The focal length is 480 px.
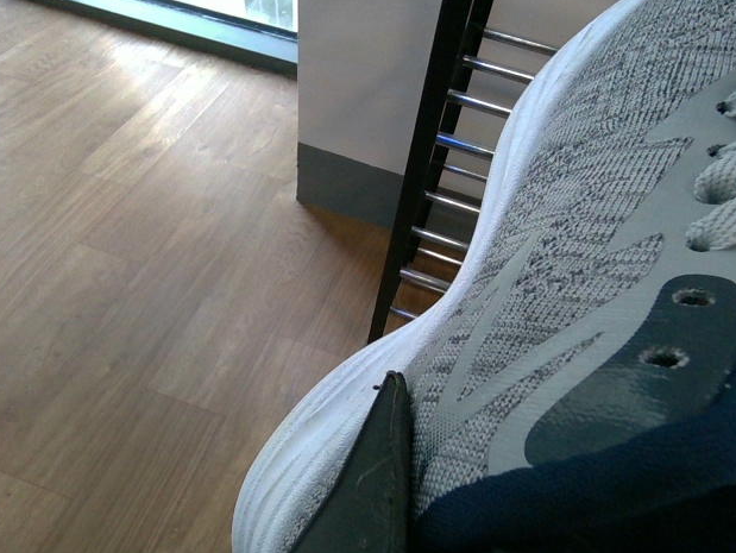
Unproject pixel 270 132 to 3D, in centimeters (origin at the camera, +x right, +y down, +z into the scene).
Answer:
(-22.0, -32.4, 107.5)

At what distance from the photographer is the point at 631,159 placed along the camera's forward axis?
93 mm

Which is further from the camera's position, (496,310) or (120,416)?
(120,416)

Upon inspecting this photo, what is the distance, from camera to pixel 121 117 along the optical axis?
1.060 meters

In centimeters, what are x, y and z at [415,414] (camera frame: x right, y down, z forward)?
(0.8, 2.4, 8.2)

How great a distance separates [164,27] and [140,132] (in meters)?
0.292

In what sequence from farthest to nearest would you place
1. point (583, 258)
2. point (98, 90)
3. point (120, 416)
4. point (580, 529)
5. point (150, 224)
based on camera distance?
point (98, 90)
point (150, 224)
point (120, 416)
point (583, 258)
point (580, 529)

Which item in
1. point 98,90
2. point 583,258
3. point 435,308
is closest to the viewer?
point 583,258

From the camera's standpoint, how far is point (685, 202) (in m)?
0.079

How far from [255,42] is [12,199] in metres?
0.618

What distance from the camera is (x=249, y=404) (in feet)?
2.253

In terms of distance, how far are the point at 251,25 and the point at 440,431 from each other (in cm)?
128.4

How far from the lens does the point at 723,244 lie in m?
0.072

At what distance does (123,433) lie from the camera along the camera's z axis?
2.111ft

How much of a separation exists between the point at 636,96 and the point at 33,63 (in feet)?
4.697

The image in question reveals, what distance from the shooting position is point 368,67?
2.029 ft

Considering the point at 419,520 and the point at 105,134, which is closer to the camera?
the point at 419,520

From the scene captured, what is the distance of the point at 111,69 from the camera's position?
116.0 centimetres

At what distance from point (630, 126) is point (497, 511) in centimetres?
8.4

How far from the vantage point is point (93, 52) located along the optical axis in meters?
1.191

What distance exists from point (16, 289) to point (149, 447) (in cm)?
37.0

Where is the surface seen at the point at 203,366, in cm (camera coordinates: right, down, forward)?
(-24.9, 13.7, 71.5)

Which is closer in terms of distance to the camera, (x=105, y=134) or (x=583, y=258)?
(x=583, y=258)
